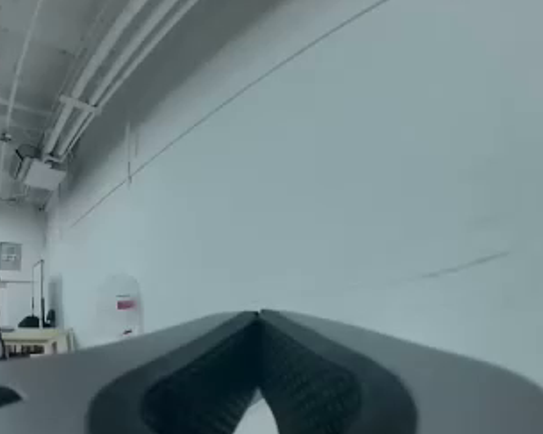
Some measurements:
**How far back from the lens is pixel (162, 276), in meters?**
1.594 m.

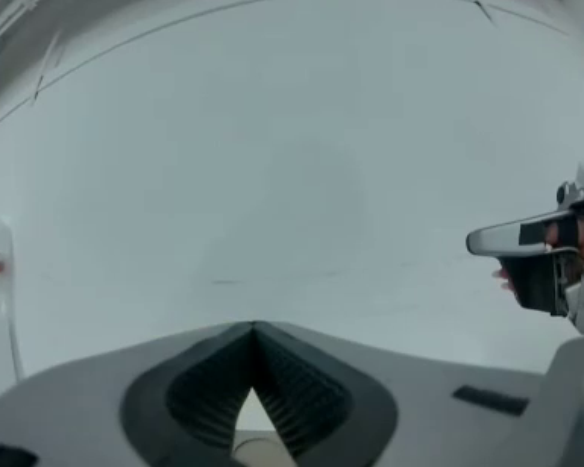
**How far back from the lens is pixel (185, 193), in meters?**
0.580 m.

